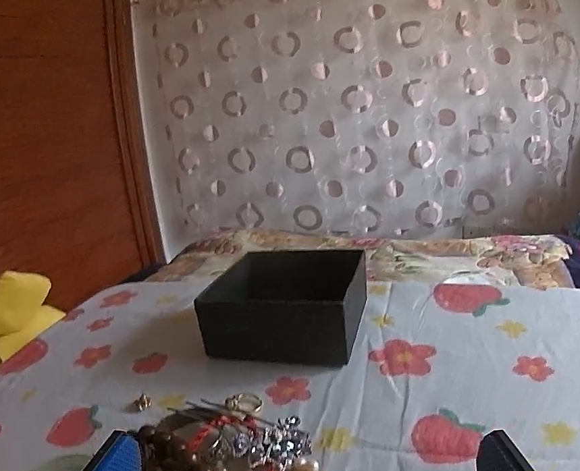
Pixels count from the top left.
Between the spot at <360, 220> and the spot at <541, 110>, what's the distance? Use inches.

45.5 inches

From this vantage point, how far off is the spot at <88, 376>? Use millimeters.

344 millimeters

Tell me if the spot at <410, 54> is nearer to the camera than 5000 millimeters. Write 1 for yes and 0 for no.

1

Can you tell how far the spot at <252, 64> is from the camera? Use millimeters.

2113 millimeters

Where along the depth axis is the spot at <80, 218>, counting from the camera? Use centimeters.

114.9 centimeters

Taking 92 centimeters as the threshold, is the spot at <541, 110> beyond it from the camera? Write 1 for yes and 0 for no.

1

